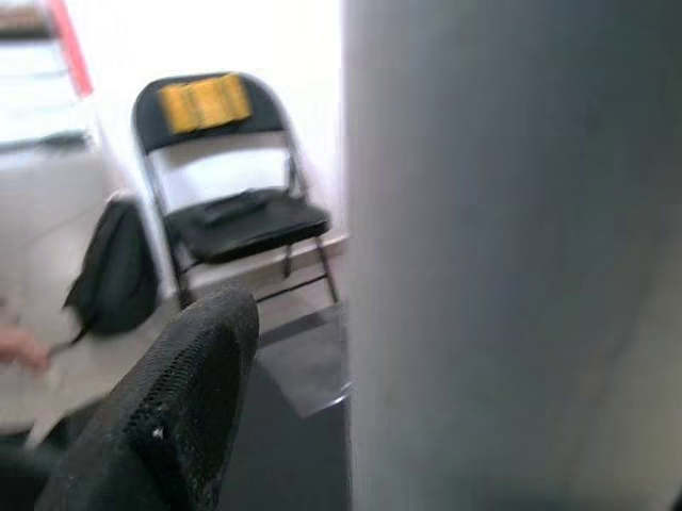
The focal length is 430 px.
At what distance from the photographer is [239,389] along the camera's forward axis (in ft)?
0.261

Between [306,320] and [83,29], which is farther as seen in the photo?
[83,29]

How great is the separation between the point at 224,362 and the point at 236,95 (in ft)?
3.448

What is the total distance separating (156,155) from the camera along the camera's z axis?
100.2 cm

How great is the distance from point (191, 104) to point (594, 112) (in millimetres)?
1070

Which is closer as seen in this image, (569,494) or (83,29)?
(569,494)

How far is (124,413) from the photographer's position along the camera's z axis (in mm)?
61

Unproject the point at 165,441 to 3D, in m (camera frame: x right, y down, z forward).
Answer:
(-0.026, 0.027, 0.062)

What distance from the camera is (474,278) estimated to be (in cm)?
4.6

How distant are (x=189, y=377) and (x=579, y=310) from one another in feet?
0.188

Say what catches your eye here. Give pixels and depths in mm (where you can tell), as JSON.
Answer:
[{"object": "folding chair", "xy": [229, 214]}, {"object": "leg", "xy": [510, 266], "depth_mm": 45}]

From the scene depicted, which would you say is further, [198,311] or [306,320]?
[306,320]

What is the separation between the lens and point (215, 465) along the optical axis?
0.066 metres

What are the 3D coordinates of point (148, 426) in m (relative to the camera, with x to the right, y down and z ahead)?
(-0.028, 0.025, 0.062)

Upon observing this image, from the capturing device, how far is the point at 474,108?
4.3 cm

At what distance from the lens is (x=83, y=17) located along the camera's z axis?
0.915m

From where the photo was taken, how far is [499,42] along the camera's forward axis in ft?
0.159
